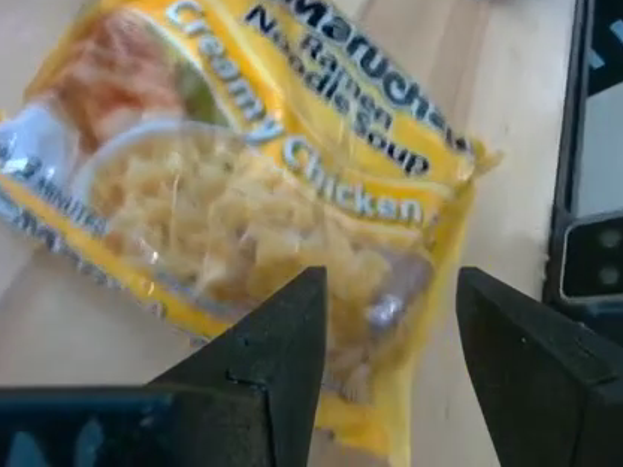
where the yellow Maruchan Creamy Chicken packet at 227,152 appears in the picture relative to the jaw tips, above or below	above
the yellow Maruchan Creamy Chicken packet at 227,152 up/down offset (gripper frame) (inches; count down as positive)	-1.1
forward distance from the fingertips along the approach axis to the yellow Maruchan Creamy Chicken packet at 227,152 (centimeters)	1.6
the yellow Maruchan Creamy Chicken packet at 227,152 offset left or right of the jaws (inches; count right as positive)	-1.5
